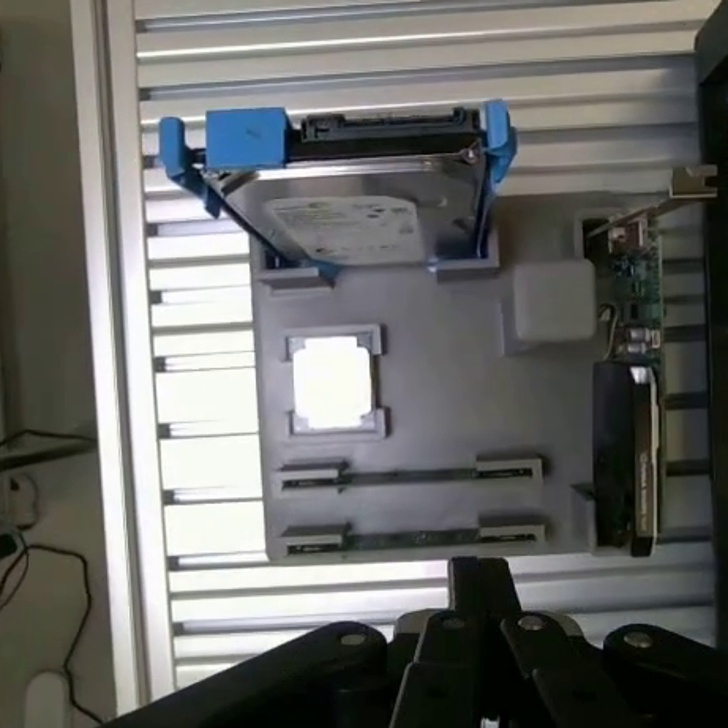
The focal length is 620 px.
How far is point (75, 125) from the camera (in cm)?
119.6
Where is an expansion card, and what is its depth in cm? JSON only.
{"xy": [630, 411], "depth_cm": 28.5}
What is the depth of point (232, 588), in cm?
36.8
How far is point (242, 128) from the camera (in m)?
0.20
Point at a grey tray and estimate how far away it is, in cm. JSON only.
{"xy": [449, 397], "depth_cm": 35.7}
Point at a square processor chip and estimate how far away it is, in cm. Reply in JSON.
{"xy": [333, 381], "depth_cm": 34.5}
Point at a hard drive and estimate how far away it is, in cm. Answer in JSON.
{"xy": [356, 213], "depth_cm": 25.7}
